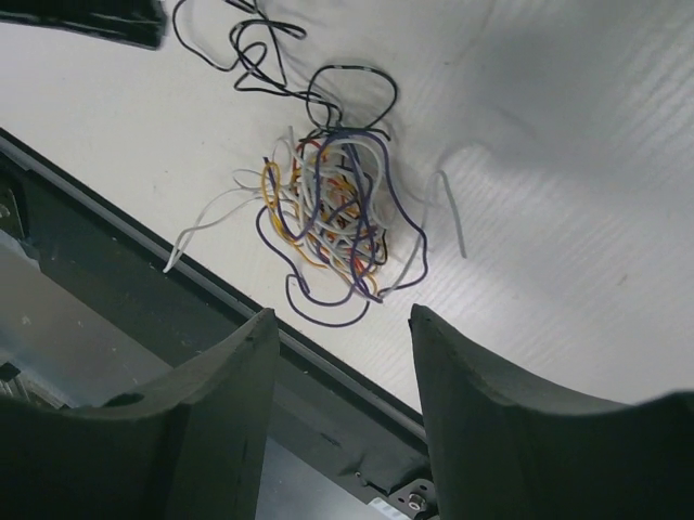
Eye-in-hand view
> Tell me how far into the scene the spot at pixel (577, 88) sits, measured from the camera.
approx. 15.0 cm
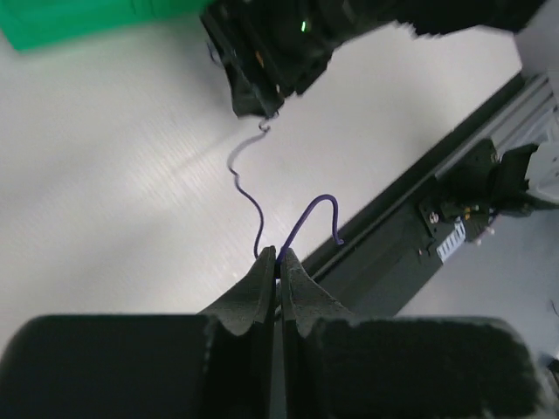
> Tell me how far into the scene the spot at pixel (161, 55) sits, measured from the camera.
approx. 35.5 cm
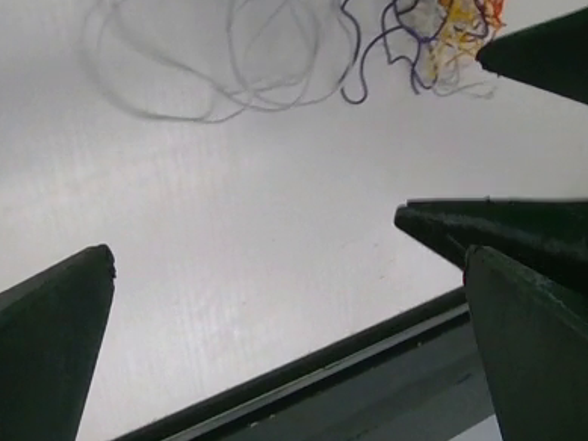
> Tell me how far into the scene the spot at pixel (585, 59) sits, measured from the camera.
approx. 21.7 cm
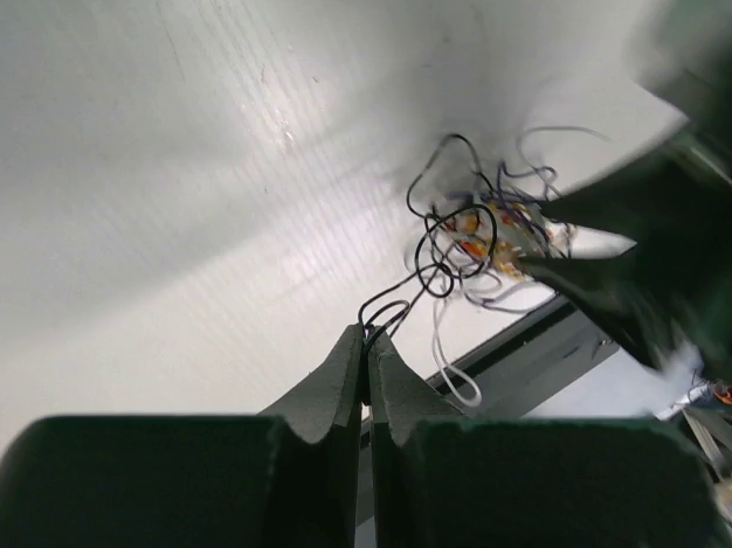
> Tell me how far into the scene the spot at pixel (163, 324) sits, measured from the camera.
approx. 20.7 cm
